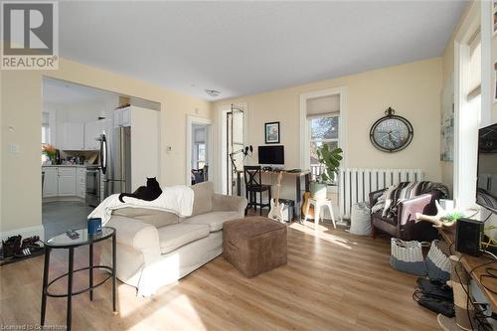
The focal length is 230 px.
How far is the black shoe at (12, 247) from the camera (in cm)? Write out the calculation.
Opposite edges: (11, 236), (11, 257)
True size across the view ≈ 24.3 cm
Size in the image = 257 − 236 = 21 px
Distance from the camera = focal length × true size / size in the image = 230 × 24.3 / 21 = 266.1 cm
